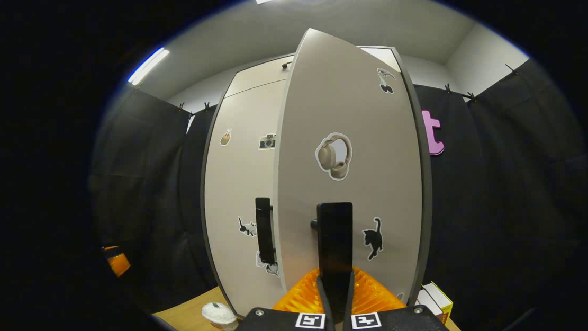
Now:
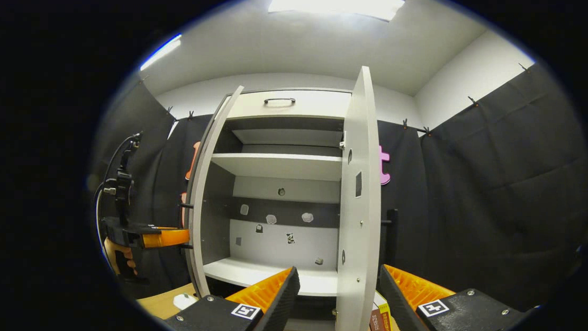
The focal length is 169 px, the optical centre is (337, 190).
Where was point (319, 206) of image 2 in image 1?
hidden
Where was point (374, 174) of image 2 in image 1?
moved
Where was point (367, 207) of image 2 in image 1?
moved
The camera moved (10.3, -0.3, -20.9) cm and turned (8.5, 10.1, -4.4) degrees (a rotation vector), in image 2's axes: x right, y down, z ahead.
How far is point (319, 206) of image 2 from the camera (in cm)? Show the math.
Same point in image 1: hidden, so can't triangulate
Depth by eye ≈ 78.1 cm
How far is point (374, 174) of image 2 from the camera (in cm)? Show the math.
Same point in image 1: it moved, so can't triangulate
Depth by eye ≈ 22.3 cm
